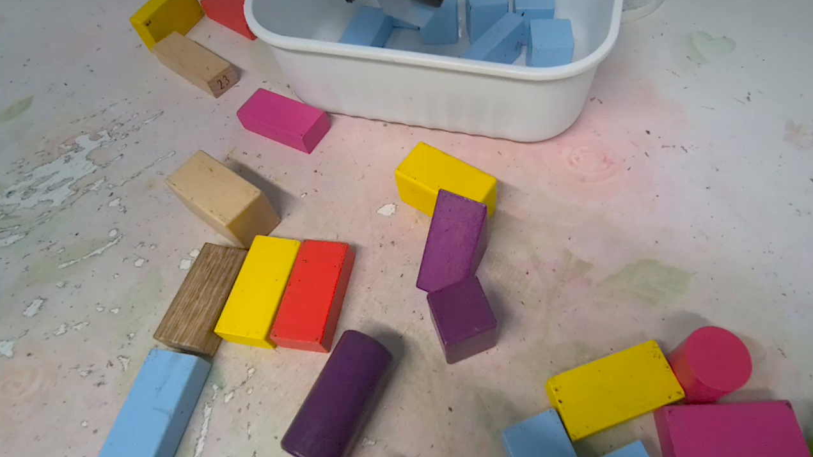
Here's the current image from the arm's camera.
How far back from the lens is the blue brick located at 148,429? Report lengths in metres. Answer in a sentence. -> Relative to the camera, the blue brick located at 148,429 sits at a depth of 0.216 m.
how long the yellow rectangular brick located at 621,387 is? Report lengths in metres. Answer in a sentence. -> End to end, the yellow rectangular brick located at 621,387 spans about 0.061 m.
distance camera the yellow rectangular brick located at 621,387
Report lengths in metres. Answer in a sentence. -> Relative to the camera, the yellow rectangular brick located at 621,387 sits at a depth of 0.214 m.
